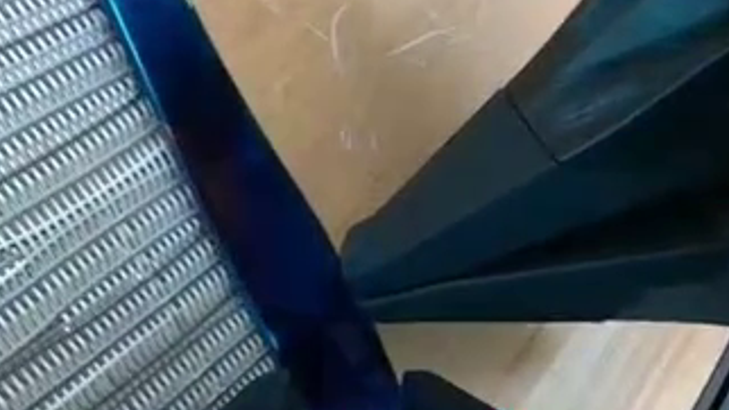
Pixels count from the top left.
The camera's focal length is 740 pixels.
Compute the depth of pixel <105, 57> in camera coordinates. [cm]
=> The camera is 10.1 cm from pixel <105, 57>.
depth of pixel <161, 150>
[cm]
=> Depth: 10.6 cm.
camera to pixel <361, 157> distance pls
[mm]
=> Around 136 mm.
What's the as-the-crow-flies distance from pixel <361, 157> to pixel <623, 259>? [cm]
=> About 4.9 cm, straight-line.
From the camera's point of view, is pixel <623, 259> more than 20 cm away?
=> No
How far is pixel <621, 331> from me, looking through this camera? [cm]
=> Close to 19.5 cm.
